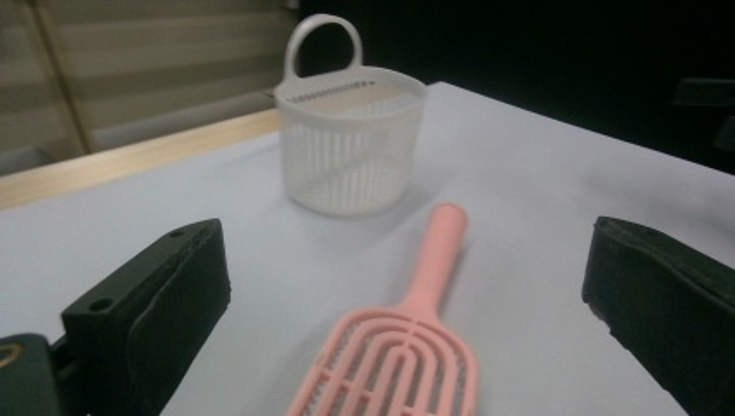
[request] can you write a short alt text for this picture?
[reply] a pink slotted tool and a white plastic basket sit on a white surface between two dark gripper fingers.
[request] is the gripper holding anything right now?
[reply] no, it looks empty
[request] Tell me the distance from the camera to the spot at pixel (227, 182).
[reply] Roughly 13.5 inches.
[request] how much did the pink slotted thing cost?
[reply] can't tell from the photo
